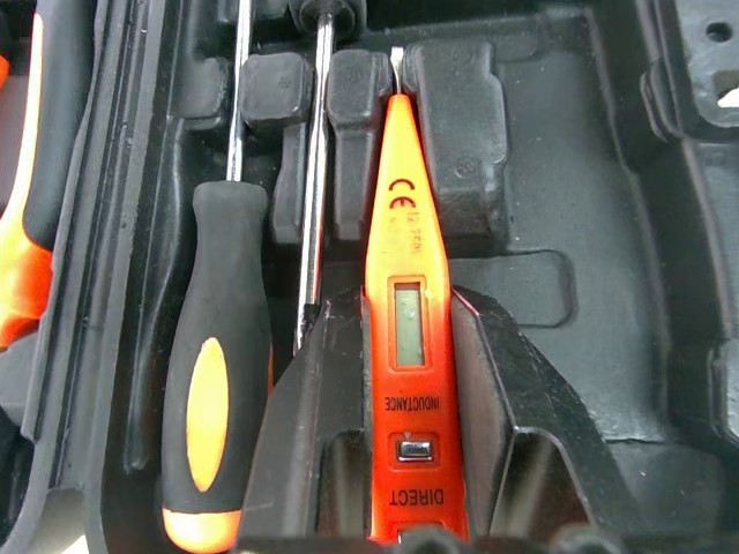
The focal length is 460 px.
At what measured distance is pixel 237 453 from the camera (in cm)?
9.0

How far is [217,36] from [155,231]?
0.059m

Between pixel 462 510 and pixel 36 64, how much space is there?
5.60 inches

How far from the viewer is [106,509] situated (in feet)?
0.296

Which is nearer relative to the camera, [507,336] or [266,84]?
[507,336]

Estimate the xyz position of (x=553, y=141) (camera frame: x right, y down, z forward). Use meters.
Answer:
(0.046, -0.035, 0.112)

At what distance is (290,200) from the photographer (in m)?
0.106

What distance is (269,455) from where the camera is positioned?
0.059m

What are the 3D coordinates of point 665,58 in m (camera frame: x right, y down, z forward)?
(0.065, -0.050, 0.097)

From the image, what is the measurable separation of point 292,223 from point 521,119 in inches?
2.51

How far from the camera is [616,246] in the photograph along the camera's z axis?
10.5 centimetres

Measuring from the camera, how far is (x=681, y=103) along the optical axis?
0.308ft

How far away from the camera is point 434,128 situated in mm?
100

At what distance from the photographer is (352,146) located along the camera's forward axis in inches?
4.12

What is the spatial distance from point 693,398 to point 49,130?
0.513ft

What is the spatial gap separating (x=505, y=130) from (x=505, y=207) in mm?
17

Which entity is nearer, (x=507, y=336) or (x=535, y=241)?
(x=507, y=336)

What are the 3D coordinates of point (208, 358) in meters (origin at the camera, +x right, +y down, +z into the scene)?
(-0.033, 0.016, 0.094)

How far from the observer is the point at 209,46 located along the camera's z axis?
0.120 metres

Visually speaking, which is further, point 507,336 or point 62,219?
point 62,219

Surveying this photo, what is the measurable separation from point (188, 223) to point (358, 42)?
0.069 metres
